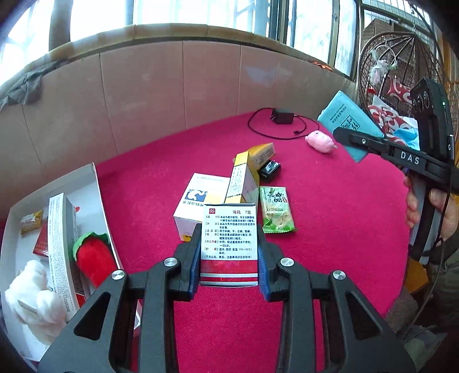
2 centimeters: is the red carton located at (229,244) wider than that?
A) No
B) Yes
B) Yes
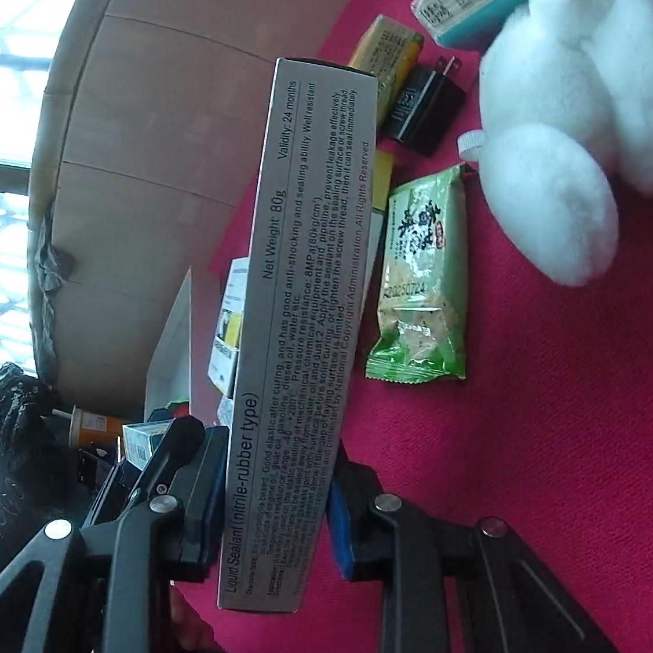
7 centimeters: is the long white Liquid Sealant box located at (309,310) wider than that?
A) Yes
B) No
B) No
